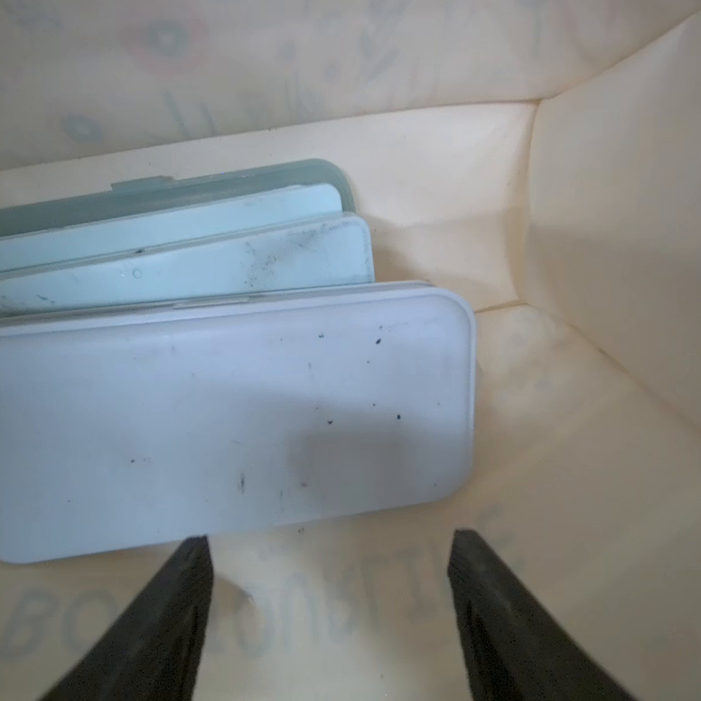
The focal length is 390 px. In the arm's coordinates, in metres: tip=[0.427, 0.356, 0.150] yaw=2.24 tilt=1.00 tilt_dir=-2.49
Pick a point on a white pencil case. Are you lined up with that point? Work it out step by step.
White pencil case: at (198, 425)
Where the gripper would land if lowered vertically: (325, 573)
Error right in the picture ≈ -0.051 m
Error up in the picture ≈ 0.049 m
Picture right, in the arm's axes = (cos(yaw), sin(yaw)) = (cos(2.24), sin(2.24)) = (-0.620, 0.784)
Picture up, in the arm's axes = (-sin(yaw), cos(yaw)) = (-0.784, -0.620)
Move = error right × picture right + error up × picture up = -0.051 × (-0.620, 0.784) + 0.049 × (-0.784, -0.620) = (-0.007, -0.070) m
Target = tip + move = (0.427, 0.356) + (-0.007, -0.070) = (0.420, 0.286) m
Distance to move = √((-0.007)² + (-0.070)²) = 0.070 m
Lined up (within 0.02 m)? 0.070 ≥ 0.02, so no
